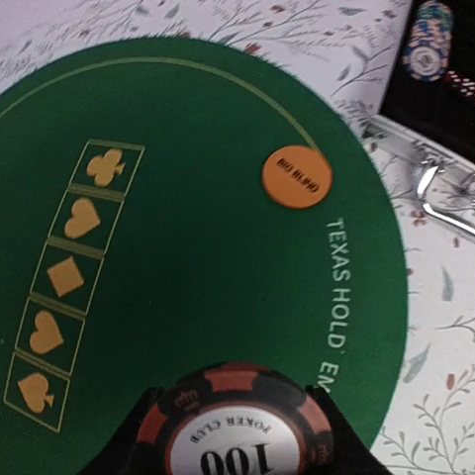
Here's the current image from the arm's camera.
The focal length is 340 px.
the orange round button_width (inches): 1.9
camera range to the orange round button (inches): 9.1
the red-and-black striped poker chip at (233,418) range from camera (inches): 2.3
